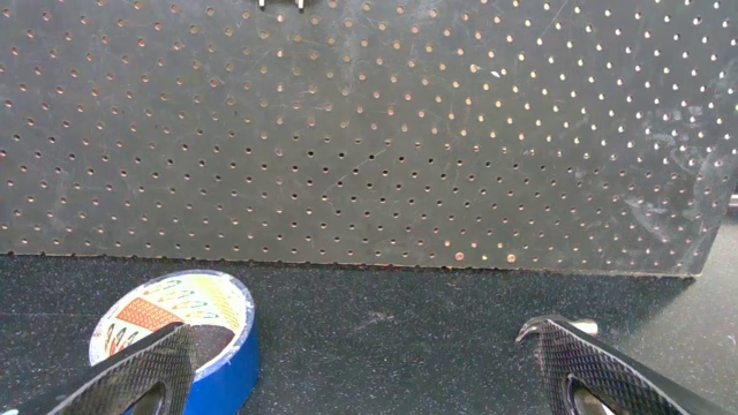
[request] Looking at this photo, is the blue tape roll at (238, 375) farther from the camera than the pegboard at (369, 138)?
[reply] no
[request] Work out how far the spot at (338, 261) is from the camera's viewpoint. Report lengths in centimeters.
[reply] roughly 35.1 cm
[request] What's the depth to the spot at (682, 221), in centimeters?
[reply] roughly 36.4 cm
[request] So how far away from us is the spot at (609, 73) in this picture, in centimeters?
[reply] roughly 31.2 cm
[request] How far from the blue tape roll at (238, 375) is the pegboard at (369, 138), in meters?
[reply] roughly 0.198 m
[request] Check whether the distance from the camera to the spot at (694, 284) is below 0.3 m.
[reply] no
